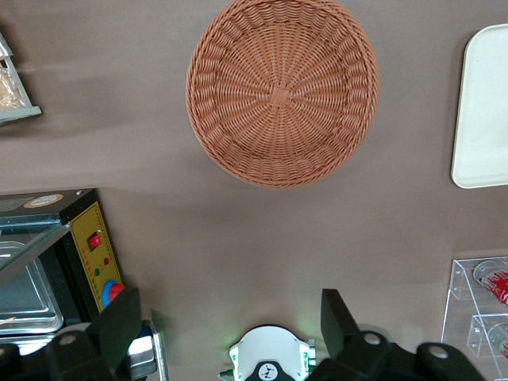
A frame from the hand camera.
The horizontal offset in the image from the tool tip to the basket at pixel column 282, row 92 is 5.7 cm right.
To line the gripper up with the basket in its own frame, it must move 16.1 cm up.
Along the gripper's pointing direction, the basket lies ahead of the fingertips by 37.4 cm.
